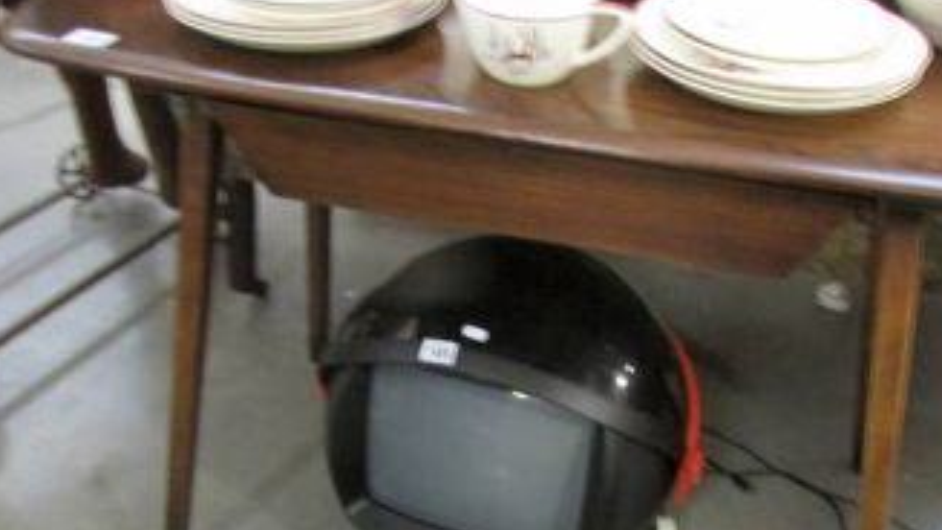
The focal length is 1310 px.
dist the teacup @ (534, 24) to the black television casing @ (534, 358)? Around 33.8cm.
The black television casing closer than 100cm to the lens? No
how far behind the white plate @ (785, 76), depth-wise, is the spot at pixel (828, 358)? Looks like 80.5cm.
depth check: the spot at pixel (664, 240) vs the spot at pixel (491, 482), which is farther The spot at pixel (491, 482), I'd say.
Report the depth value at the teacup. Around 98.6cm.
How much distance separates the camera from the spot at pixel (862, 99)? 98.0cm, roughly.
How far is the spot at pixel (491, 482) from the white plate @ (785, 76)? The distance is about 50.5cm.
